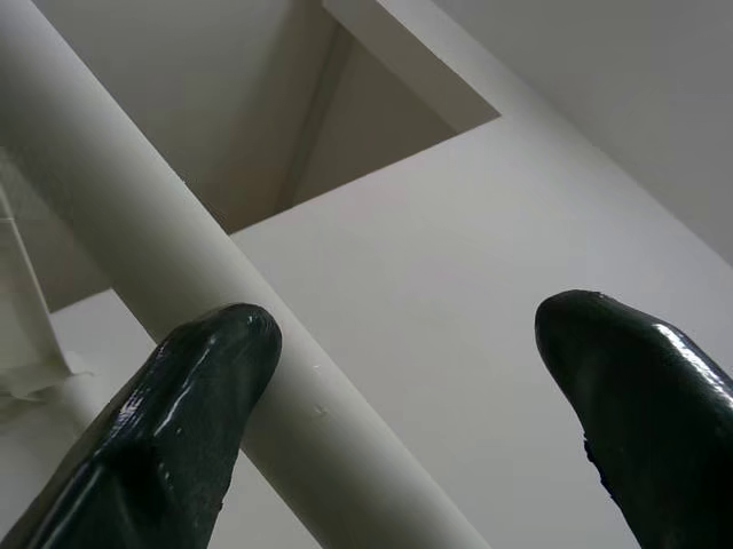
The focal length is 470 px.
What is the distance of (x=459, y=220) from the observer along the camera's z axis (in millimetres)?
819

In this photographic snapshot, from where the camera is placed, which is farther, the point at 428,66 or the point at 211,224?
the point at 428,66

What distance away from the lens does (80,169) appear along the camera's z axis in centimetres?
9.9

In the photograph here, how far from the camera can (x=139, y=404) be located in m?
0.062

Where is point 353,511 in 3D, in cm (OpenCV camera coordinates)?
(-0.3, 4.7, 8.9)

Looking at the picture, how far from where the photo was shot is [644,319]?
7.5 centimetres

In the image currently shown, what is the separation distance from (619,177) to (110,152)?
100.0 cm

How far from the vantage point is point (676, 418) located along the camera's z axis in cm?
6.3

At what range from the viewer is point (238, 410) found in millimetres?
81

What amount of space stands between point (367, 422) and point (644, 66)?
3.287 ft

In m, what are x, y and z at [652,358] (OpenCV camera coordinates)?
(0.041, 0.013, 0.066)

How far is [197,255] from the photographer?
0.100 m

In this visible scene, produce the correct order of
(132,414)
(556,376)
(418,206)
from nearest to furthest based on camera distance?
(132,414), (556,376), (418,206)

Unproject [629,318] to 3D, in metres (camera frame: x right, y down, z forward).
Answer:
(0.043, 0.008, 0.075)

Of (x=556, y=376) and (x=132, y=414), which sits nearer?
(x=132, y=414)

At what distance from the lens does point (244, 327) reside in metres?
0.084

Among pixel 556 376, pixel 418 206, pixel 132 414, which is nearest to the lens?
pixel 132 414

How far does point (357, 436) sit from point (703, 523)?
0.058 metres

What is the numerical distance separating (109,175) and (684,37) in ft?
3.342

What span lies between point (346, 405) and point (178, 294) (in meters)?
0.043

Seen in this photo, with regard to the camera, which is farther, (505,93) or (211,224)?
(505,93)

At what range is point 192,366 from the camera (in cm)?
6.8

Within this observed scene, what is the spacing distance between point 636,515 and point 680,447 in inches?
0.64
